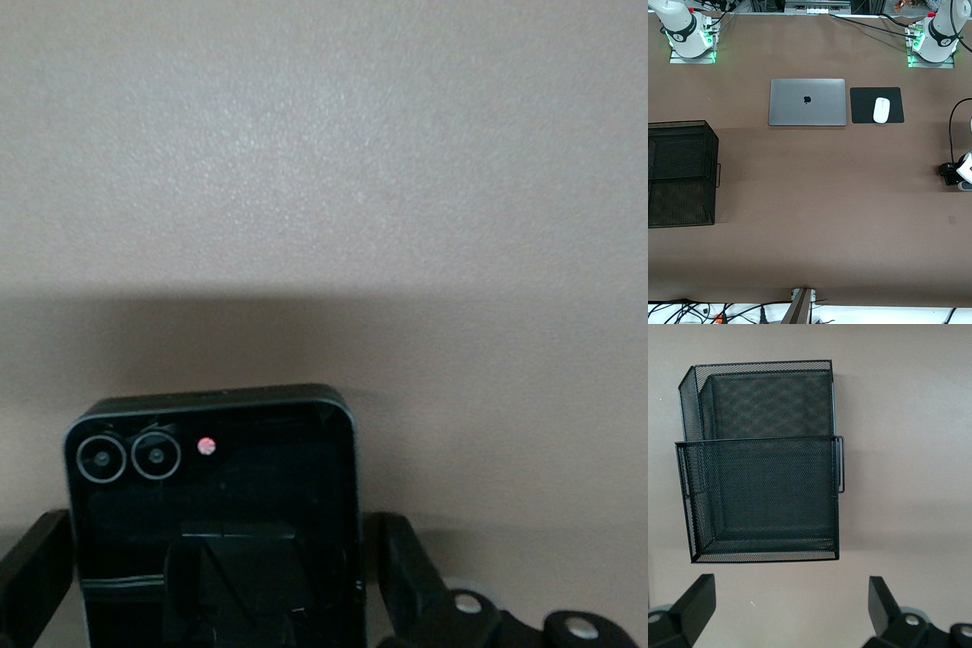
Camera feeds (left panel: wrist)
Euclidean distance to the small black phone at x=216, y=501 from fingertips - 4cm
